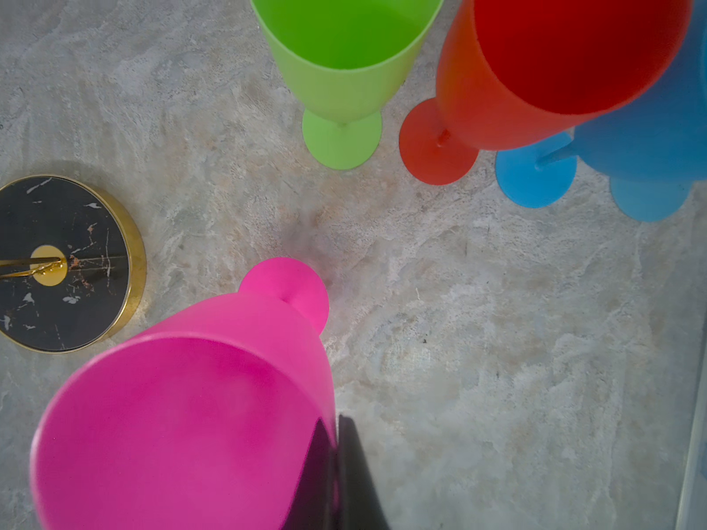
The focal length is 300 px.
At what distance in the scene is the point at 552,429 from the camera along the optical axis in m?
0.310

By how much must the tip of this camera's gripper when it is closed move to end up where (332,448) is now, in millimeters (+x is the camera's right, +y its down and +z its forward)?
(2, -6, -17)

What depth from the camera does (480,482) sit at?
1.017 feet

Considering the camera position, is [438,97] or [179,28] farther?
[179,28]

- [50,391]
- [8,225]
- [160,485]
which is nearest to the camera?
[160,485]

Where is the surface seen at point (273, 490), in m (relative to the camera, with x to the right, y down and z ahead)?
(-0.033, 0.086, 0.118)

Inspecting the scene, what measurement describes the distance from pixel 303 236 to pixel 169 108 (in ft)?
0.556

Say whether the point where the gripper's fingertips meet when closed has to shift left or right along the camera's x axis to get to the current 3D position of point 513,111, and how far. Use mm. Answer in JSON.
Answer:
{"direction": "right", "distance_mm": 74}

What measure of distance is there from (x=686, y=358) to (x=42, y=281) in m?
0.615

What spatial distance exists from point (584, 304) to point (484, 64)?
0.274 metres

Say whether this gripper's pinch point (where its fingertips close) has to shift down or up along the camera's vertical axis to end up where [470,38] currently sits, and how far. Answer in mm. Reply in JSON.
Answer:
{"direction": "up", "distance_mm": 135}

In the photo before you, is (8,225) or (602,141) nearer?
(602,141)

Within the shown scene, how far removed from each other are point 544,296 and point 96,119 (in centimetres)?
45.9

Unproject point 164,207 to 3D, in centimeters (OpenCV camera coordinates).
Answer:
(-18.4, -5.2, 27.6)

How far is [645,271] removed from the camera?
304 mm

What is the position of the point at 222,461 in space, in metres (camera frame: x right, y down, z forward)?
(-0.057, 0.080, 0.125)

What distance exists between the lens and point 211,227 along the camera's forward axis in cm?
27.9

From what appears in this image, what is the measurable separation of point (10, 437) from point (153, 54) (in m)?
0.390

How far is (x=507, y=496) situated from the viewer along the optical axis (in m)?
0.312

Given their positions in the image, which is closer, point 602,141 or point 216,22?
point 602,141

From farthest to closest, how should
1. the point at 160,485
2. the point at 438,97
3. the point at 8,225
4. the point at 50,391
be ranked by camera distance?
the point at 50,391 > the point at 8,225 > the point at 438,97 > the point at 160,485

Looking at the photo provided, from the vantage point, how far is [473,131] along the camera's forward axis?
0.541ft

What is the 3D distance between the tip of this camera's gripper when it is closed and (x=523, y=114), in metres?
0.138

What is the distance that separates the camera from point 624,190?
0.297 meters

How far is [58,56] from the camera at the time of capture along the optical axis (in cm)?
26.1

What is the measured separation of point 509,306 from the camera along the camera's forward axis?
0.983 feet

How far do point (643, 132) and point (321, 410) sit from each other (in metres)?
0.195
